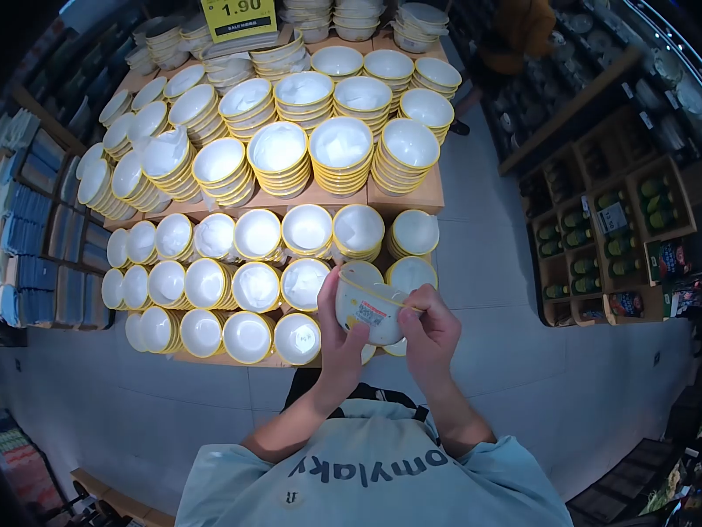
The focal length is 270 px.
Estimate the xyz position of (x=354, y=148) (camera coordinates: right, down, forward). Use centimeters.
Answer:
(0.4, -22.3, 49.1)

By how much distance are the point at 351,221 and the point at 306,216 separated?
12.8 cm

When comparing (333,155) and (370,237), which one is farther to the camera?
(370,237)

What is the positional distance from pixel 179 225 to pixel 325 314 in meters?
0.585

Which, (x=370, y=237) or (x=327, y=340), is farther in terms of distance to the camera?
(x=370, y=237)

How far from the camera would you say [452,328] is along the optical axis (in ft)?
0.902

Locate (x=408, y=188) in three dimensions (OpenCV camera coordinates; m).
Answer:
(0.121, -0.161, 0.549)

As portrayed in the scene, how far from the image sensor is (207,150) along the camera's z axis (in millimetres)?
494

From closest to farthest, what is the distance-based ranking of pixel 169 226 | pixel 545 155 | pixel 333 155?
pixel 333 155, pixel 169 226, pixel 545 155

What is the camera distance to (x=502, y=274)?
5.916 feet

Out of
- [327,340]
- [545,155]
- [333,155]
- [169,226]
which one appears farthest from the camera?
[545,155]

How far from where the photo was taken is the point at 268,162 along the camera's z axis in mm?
512

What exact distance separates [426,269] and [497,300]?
5.260ft

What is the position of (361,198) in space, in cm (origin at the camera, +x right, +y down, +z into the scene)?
(2.3, -15.7, 63.3)

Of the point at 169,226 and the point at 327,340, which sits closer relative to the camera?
the point at 327,340

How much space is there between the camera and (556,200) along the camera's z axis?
1.451m

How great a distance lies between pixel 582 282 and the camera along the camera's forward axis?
1229mm

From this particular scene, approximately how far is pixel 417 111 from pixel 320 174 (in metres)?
0.266

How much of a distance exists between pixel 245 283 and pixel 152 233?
1.020ft

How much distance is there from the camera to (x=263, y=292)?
656mm

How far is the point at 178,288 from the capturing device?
60.9cm

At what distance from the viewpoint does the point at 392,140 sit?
1.739 ft

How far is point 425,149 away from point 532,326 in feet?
6.241
